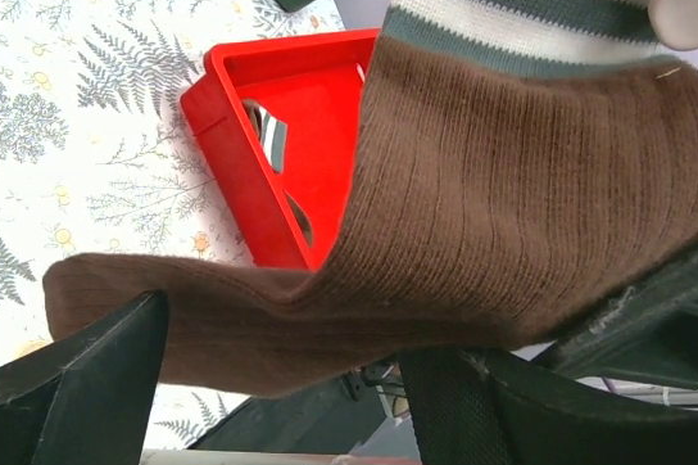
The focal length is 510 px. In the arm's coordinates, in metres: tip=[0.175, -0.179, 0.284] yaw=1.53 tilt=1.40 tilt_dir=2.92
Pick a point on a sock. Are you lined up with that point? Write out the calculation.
Sock: at (529, 167)
Spot straight below the gripper: (276, 303)
Gap right in the picture ~ -0.010 m (measured in the arm's xy plane; from this camera angle, the point appears right of the landing spot)
Gap up in the picture ~ 0.008 m
Picture right, in the arm's axes = (cos(yaw), sin(yaw)) = (cos(1.53), sin(1.53)) = (0.041, 0.999)
Picture up, in the arm's axes = (-sin(yaw), cos(yaw)) = (-0.999, 0.041)
Move = gap right * picture right + gap up * picture up = -0.010 * (0.041, 0.999) + 0.008 * (-0.999, 0.041) = (-0.008, -0.010) m
Goal = tip + move = (0.175, -0.179) + (-0.008, -0.010) = (0.167, -0.189) m
Distance to move = sqrt((-0.008)**2 + (-0.010)**2) = 0.013 m
Lined up (within 0.02 m)? 0.013 < 0.02, so yes
